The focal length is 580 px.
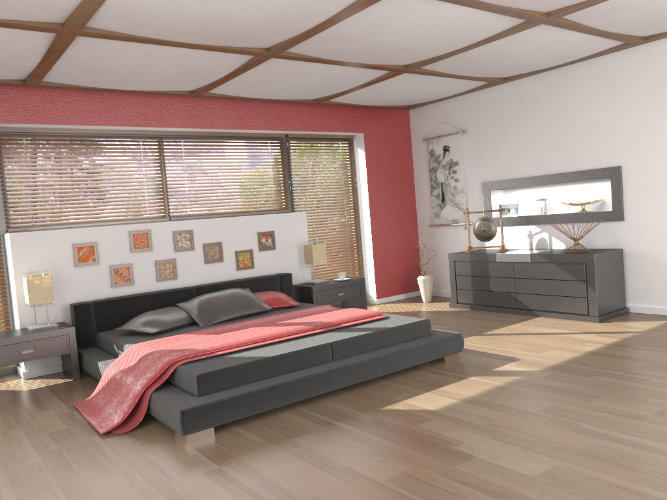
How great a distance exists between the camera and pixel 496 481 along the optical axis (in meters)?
2.33

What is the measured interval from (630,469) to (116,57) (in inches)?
153

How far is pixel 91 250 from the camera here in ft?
16.5

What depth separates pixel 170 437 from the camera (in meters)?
3.13

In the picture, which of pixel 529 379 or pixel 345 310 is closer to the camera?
pixel 529 379

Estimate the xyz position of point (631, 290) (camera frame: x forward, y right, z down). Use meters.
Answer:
(5.39, 2.78, 0.38)

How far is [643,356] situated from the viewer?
3.93m

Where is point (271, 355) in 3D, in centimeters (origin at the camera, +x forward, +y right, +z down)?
(350, -37, 64)

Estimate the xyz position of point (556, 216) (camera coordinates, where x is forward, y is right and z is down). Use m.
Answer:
(5.91, 2.28, -0.34)

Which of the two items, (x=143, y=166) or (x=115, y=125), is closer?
(x=115, y=125)

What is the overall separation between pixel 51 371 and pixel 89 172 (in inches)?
71.4

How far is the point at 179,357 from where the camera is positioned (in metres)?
3.50

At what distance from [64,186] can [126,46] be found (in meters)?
1.86

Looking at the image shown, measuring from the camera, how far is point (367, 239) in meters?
7.15

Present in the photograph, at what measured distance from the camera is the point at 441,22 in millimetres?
3824

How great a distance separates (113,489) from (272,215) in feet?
12.7

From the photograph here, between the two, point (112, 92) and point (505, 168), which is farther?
point (505, 168)

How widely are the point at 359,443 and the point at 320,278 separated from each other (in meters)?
3.48

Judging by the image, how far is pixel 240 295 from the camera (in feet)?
16.7

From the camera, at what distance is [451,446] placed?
2706 mm

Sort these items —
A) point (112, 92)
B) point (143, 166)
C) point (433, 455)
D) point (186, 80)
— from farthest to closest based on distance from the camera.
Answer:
point (143, 166), point (112, 92), point (186, 80), point (433, 455)

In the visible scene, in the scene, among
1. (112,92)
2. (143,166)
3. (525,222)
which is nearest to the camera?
(112,92)

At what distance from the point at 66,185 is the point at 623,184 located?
5.11 m
